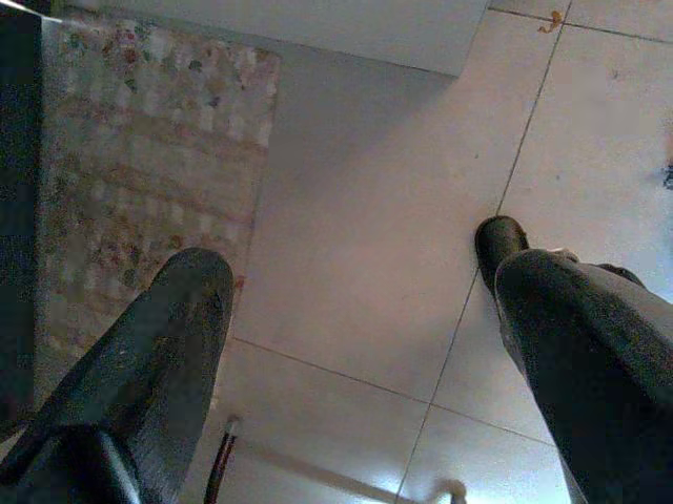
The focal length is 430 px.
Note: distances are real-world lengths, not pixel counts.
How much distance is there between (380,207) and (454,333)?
228 millimetres

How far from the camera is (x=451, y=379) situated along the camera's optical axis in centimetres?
68.6

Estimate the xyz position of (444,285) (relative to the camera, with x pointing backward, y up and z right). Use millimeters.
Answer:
(-660, -55, 158)

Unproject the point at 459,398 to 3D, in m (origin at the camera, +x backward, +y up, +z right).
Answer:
(-0.688, -0.239, 0.189)

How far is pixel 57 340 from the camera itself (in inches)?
34.51

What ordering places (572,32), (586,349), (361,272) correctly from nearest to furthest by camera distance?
(586,349) → (572,32) → (361,272)

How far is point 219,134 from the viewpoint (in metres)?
0.70

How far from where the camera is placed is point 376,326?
27.66 inches

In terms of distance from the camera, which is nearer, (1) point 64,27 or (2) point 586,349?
(2) point 586,349

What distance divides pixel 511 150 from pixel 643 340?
58.8 cm

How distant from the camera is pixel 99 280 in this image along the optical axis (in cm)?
82.3

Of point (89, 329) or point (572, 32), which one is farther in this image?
point (89, 329)

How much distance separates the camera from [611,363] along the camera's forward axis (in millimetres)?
64

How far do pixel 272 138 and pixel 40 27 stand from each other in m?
0.39

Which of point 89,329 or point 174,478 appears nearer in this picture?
point 174,478

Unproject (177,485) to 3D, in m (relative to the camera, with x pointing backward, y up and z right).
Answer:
(-0.074, -0.041, -0.028)

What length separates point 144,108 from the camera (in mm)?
727

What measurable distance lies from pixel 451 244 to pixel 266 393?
42.6 centimetres

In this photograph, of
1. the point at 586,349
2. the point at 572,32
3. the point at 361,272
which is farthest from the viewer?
the point at 361,272

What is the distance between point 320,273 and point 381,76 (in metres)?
0.32

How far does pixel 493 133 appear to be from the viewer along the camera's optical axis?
59.8 centimetres

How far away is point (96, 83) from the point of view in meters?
0.72

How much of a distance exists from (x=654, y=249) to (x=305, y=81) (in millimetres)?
542
